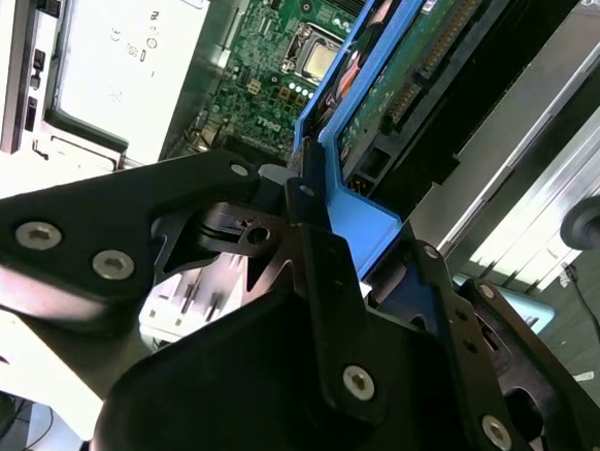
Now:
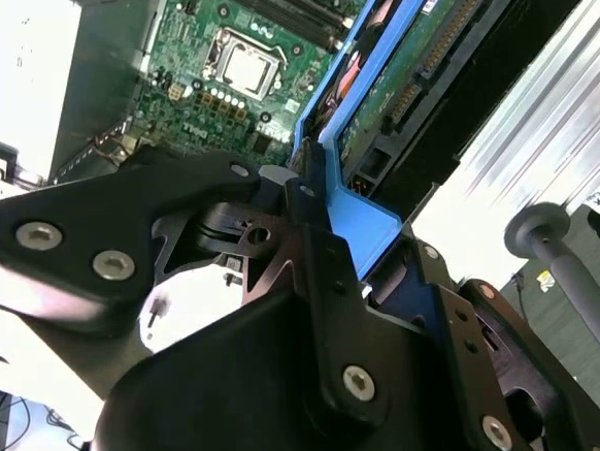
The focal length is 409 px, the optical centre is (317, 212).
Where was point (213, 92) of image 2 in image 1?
[291, 86]
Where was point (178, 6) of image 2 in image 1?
[264, 2]
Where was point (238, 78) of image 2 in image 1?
[317, 73]
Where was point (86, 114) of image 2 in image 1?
[185, 107]
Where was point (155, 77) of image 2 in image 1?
[234, 72]
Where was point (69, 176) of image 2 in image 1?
hidden
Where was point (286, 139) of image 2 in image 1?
hidden
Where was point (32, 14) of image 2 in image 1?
[162, 9]
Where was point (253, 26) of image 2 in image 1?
[334, 21]
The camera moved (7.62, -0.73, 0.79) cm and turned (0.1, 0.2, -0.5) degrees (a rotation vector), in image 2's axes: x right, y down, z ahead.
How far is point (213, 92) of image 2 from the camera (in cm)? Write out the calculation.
Match in image 1: (291, 86)
Lens distortion: small
Without the rotation = (291, 86) rotated by (-0.1, -0.2, 0.5) degrees = (291, 87)
Parallax in x = 291 - 213 = 78 px
Pixels from centre = 291 - 317 = -26 px
Depth = (focal length · move right - pixels from centre · move ahead) / parallax = (409 · 7.62 - (-26) · 0.79) / 78 = (3116.58 - (-20.54)) / 78 = 3137.12 / 78 = 40.2 cm
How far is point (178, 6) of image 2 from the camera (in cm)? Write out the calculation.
Match in image 1: (264, 2)
Lens distortion: small
Without the rotation = (264, 2) rotated by (-0.1, -0.2, 0.5) degrees = (264, 2)
Parallax in x = 264 - 178 = 86 px
Pixels from centre = 264 - 317 = -53 px
Depth = (focal length · move right - pixels from centre · move ahead) / parallax = (409 · 7.62 - (-53) · 0.79) / 86 = (3116.58 - (-41.87)) / 86 = 3158.45 / 86 = 36.7 cm
